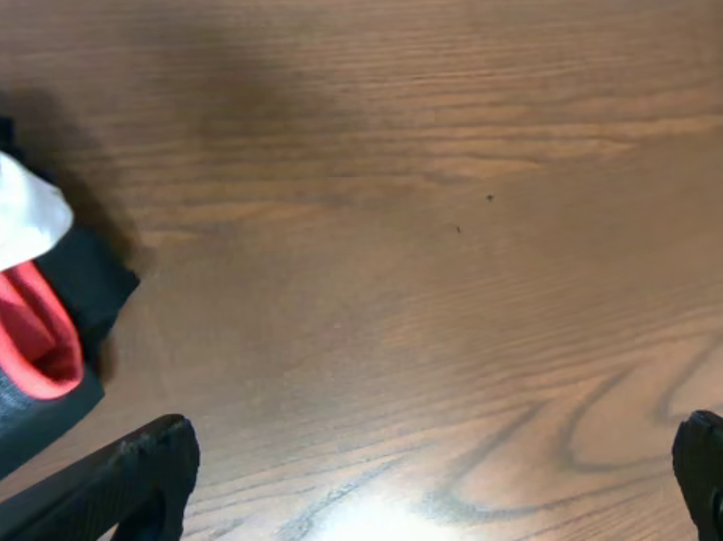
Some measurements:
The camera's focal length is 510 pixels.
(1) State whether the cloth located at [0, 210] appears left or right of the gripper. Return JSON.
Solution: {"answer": "left"}
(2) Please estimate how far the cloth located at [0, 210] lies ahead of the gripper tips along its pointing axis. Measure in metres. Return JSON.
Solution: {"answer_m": 0.129}
